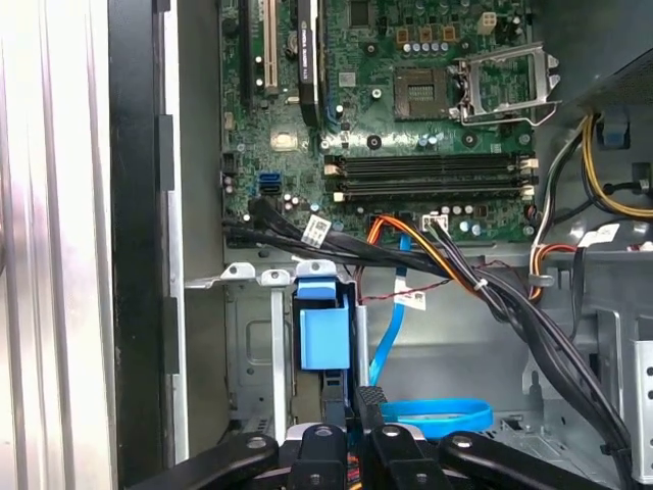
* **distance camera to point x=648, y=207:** 32 cm.
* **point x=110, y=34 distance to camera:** 16 cm.
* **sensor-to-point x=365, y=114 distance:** 32 cm.
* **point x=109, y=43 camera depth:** 16 cm.
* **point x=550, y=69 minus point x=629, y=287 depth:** 7 cm.
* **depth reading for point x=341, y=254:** 26 cm.
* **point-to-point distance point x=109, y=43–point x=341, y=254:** 16 cm.
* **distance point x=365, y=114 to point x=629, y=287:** 21 cm.
